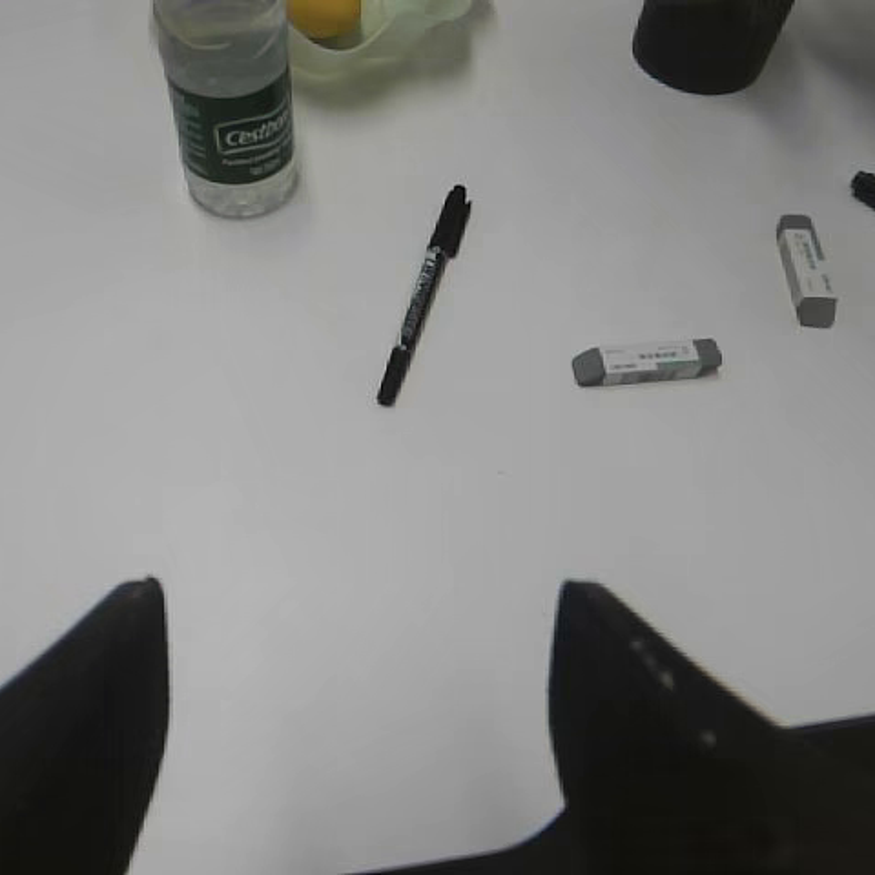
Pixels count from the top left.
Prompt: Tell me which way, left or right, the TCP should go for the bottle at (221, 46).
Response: That's left.

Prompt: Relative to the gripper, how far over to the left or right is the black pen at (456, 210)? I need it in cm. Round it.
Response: Best guess: 6 cm right.

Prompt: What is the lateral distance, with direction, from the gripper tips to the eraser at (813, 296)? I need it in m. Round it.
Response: Estimate: 0.22 m right.

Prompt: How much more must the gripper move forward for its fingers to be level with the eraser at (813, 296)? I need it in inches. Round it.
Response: Something like 13 in.

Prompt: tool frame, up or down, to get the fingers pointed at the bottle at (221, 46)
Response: Move up.

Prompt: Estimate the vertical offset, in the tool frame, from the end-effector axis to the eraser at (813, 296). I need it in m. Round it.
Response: Move the gripper 0.03 m down.

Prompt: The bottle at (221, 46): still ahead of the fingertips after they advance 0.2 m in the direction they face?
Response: yes

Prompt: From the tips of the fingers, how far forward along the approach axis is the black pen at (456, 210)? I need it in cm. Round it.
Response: 37 cm along the approach axis.

